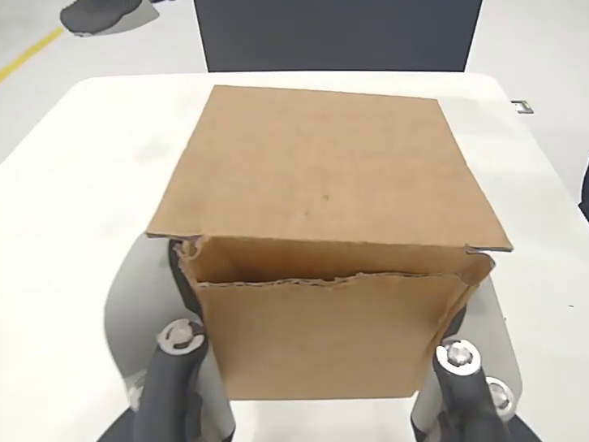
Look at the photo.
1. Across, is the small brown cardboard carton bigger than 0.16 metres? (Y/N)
N.
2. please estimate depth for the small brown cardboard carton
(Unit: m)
Approx. 0.090 metres.
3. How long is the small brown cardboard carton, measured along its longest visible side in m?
Approx. 0.108 metres.
